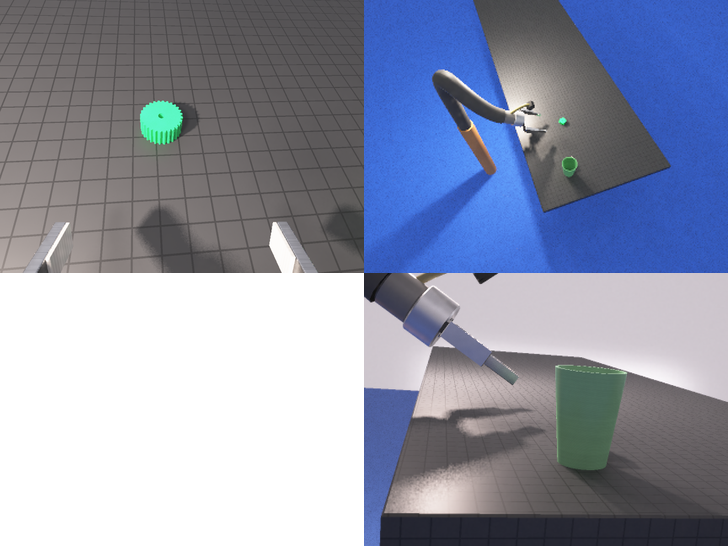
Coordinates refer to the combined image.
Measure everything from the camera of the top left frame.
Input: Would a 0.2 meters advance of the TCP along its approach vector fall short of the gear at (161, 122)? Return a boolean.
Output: False
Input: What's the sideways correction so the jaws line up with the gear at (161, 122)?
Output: 0.4 inches left.
